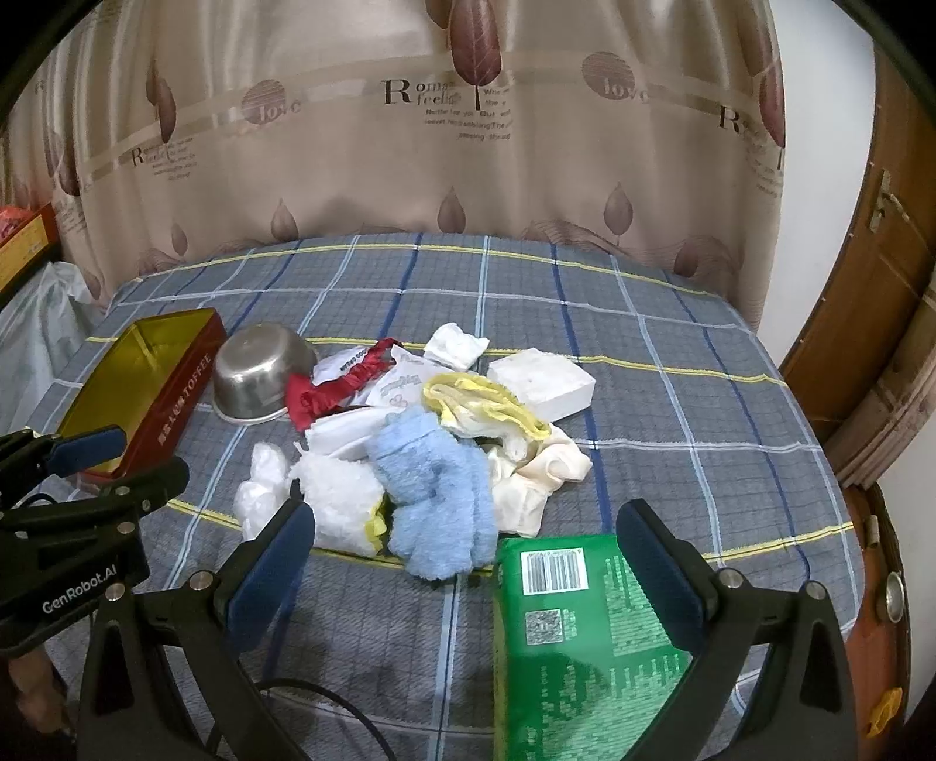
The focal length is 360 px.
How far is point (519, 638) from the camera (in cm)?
13.5
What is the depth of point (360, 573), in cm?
20.8
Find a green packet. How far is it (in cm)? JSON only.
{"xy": [586, 661], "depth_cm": 12.2}
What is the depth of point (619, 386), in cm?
33.9
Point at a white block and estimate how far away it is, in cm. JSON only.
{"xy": [550, 384], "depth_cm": 29.0}
